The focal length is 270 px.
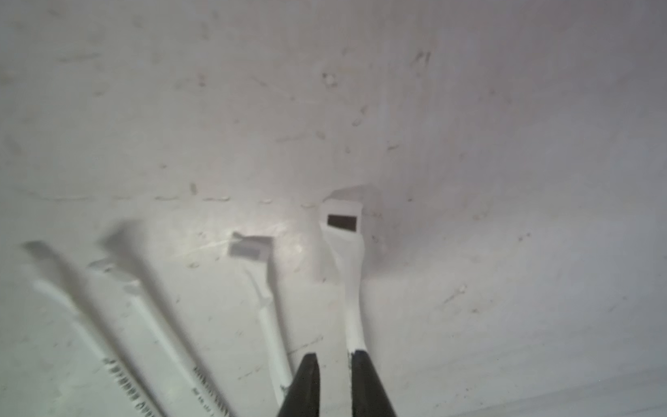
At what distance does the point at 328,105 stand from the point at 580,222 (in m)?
0.10

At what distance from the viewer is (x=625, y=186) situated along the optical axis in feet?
0.30

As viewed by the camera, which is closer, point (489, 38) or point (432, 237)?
point (489, 38)

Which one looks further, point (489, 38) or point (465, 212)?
point (465, 212)

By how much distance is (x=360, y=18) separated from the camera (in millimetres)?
68

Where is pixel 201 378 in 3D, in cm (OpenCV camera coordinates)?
(-6.6, 8.0, 13.6)

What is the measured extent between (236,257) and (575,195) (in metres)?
0.12

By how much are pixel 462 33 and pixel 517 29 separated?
0.54 inches

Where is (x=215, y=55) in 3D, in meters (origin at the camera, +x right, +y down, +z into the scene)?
(-0.031, -0.037, 0.071)

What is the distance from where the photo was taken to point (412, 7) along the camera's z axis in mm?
67

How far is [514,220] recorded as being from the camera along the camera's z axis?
0.318 ft

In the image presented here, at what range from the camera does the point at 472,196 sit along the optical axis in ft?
0.30

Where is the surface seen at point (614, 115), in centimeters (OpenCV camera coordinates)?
(8.3, -2.5, 8.1)

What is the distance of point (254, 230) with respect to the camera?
0.320 feet

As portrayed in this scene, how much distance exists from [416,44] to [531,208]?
0.07 m

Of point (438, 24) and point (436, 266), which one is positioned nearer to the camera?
point (438, 24)

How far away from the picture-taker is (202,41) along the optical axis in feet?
0.23

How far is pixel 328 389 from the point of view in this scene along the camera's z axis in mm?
147

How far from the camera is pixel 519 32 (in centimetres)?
7.0

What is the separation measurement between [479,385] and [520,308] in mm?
57

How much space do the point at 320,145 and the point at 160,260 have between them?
7.5cm
